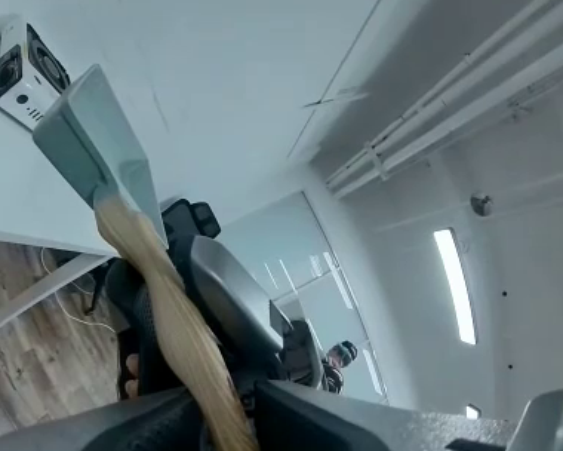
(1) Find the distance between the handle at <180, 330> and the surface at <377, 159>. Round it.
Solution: roughly 2.4m
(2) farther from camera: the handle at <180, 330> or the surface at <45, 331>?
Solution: the surface at <45, 331>
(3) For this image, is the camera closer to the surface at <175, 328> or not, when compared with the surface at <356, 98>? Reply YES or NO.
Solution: YES
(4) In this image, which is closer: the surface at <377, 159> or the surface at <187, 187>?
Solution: the surface at <187, 187>
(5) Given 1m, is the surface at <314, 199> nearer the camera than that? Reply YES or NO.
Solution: NO
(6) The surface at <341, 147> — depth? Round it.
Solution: roughly 3.1m
